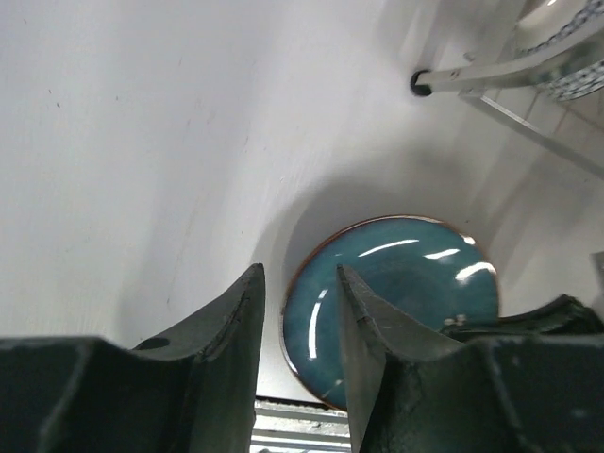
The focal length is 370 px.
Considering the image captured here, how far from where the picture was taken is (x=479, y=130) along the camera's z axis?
36.5cm

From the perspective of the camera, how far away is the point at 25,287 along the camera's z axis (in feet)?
1.028

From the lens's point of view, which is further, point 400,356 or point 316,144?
point 316,144

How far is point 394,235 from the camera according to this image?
1.106ft

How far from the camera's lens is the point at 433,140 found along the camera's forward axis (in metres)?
0.357

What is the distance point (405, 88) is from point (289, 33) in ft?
0.377

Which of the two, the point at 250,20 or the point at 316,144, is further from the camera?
the point at 316,144

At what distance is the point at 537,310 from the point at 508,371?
1.290 ft

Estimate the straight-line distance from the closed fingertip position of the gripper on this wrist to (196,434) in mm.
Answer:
89

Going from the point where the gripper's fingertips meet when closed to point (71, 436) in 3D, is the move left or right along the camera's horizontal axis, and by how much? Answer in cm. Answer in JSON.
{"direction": "left", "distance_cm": 1.8}

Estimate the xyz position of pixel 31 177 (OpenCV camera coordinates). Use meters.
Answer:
(-0.217, -0.039, 0.289)

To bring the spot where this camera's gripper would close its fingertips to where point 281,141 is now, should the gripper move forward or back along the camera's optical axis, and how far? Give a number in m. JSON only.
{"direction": "forward", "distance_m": 0.175}

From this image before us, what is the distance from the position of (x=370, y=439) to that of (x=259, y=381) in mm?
350

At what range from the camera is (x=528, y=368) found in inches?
1.29

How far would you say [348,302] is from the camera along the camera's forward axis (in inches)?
4.16

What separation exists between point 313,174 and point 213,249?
11.6 cm

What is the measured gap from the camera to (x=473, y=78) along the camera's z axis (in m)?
0.253

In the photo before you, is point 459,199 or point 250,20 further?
point 459,199

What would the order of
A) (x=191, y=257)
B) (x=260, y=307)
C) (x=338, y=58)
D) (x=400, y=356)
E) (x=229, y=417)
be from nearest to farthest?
(x=400, y=356) → (x=229, y=417) → (x=260, y=307) → (x=338, y=58) → (x=191, y=257)

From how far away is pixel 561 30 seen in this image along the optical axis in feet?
0.779

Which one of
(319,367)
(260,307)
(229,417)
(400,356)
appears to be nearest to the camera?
(400,356)

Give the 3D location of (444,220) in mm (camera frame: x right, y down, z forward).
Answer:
(148, -7, 389)

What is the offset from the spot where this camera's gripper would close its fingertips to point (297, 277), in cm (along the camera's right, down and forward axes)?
(-0.4, 2.8, 19.1)

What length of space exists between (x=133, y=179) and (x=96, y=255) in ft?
0.249

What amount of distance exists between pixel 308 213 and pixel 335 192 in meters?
0.033

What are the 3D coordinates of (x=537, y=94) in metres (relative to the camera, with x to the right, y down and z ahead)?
(0.234, -0.133, 0.365)

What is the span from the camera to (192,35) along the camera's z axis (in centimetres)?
28.3
